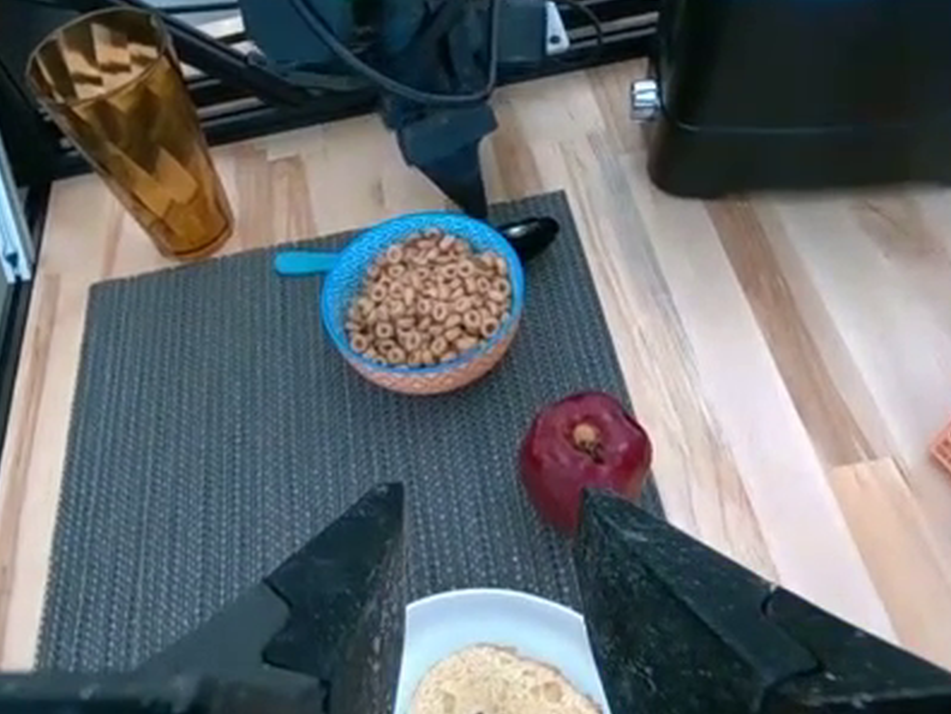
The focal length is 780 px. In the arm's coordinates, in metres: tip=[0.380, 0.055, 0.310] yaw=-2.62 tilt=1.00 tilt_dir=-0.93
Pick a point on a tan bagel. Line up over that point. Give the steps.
Tan bagel: at (493, 683)
Going straight down, the gripper lands: below the image
Error right in the image ≈ -0.027 m
Error up in the image ≈ 0.057 m
Image right, in the arm's axes = (cos(yaw), sin(yaw)) = (cos(-2.62), sin(-2.62)) = (-0.867, -0.498)
Image up, in the arm's axes = (-sin(yaw), cos(yaw)) = (0.498, -0.867)
Move = error right × image right + error up × image up = -0.027 × (-0.867, -0.498) + 0.057 × (0.498, -0.867) = (0.052, -0.036) m
New position = tip + move = (0.380, 0.055) + (0.052, -0.036) = (0.432, 0.019) m
Length of the move = √(0.052² + (-0.036)²) = 0.063 m
Lined up already (within 0.02 m)? 0.063 ≥ 0.02, so no
